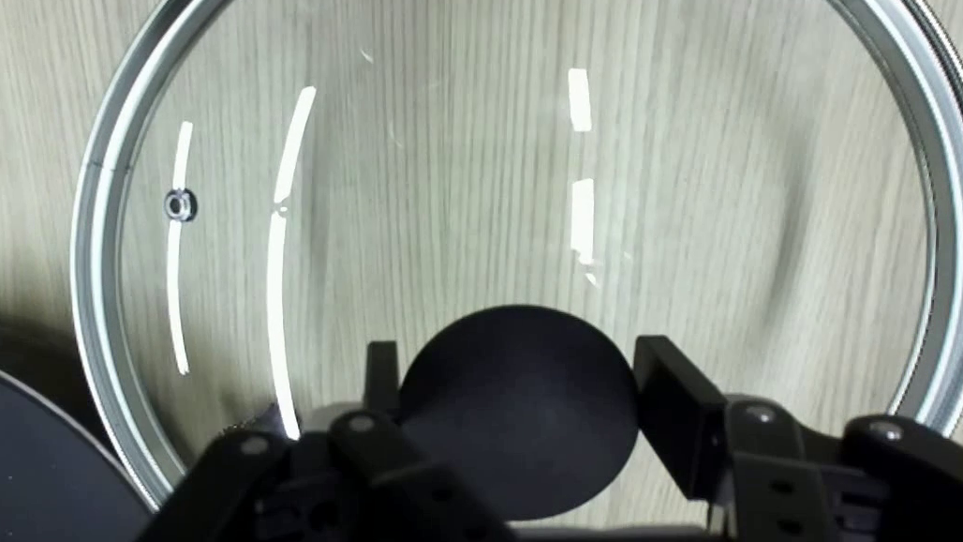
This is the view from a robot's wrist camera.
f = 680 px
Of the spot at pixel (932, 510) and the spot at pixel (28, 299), the spot at pixel (28, 299) is lower.
